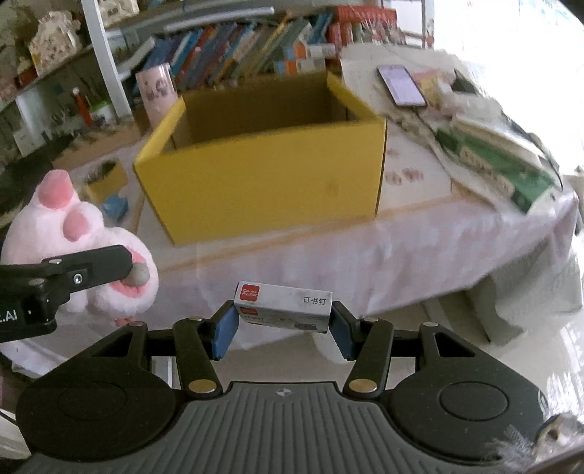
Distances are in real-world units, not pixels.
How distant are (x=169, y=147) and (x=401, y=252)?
30.9 centimetres

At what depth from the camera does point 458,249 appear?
316 mm

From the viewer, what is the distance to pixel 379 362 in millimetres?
67

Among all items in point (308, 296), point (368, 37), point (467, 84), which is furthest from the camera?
point (368, 37)

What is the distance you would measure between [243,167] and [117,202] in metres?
0.245

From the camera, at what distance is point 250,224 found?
293 millimetres

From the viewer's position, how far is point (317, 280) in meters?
0.300

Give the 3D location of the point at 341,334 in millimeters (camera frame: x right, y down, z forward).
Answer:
(26, 39, 110)

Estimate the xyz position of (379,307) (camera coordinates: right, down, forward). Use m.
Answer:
(0.148, 0.099, 0.387)

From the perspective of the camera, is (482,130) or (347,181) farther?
(482,130)

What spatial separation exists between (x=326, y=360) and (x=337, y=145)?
858 mm

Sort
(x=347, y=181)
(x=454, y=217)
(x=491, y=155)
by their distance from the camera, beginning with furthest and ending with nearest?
(x=491, y=155) > (x=454, y=217) > (x=347, y=181)

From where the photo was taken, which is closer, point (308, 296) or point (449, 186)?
point (308, 296)

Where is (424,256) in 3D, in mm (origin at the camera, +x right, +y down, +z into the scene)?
(179, 18, 310)

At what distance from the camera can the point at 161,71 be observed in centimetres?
48.4

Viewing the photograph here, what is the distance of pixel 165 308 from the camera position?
0.291 m

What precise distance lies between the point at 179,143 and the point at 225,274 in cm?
20.6

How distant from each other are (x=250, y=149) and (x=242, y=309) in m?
0.146

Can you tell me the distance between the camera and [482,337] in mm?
837

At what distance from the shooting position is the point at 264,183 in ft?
0.842

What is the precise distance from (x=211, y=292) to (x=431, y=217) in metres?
0.271

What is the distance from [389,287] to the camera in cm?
35.0

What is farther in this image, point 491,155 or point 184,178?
point 491,155
